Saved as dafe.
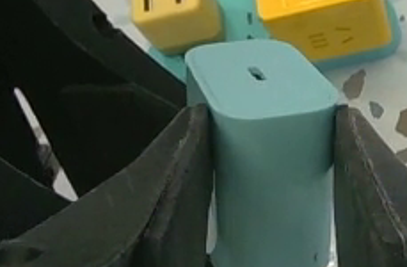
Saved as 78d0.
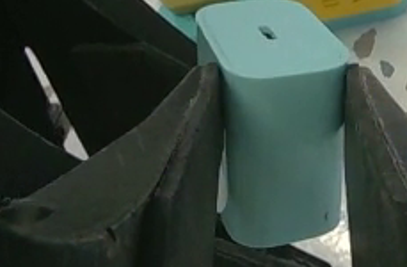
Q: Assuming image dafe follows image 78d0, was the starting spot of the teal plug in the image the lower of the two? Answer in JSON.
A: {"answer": "no"}
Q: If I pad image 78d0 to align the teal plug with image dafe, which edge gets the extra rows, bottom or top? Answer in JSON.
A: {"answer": "top"}
